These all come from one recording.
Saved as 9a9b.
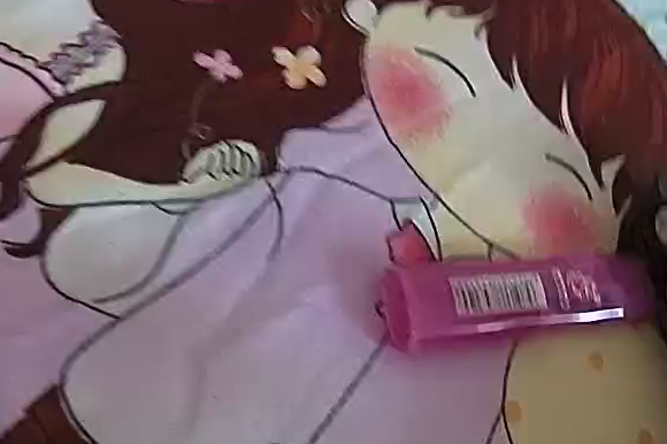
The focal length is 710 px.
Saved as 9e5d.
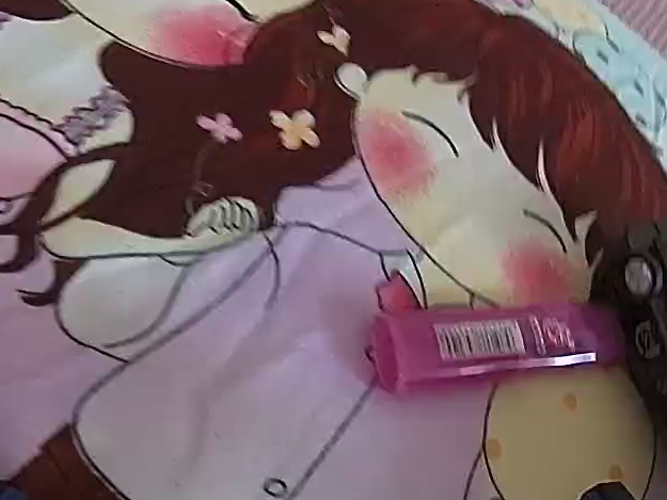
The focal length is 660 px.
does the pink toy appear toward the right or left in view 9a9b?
Right.
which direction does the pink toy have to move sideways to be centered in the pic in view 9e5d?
Left.
